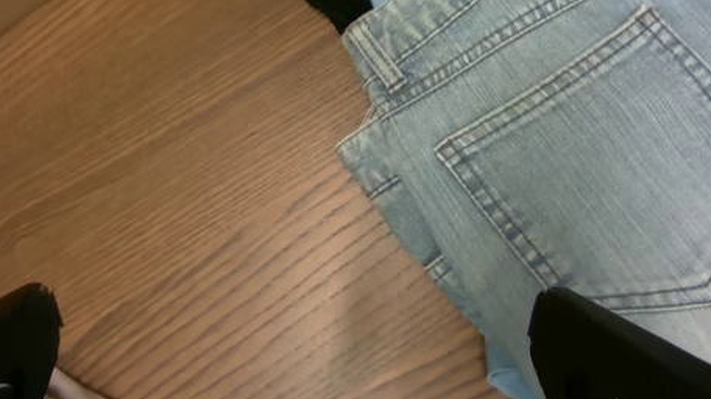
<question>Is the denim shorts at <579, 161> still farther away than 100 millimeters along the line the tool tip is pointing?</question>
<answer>yes</answer>
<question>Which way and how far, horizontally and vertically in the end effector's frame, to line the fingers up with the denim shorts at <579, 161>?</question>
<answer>143 millimeters to the right, then 50 millimeters down</answer>
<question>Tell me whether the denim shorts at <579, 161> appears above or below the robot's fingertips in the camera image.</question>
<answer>above</answer>
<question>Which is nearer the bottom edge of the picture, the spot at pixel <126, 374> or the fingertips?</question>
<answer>the spot at pixel <126, 374></answer>
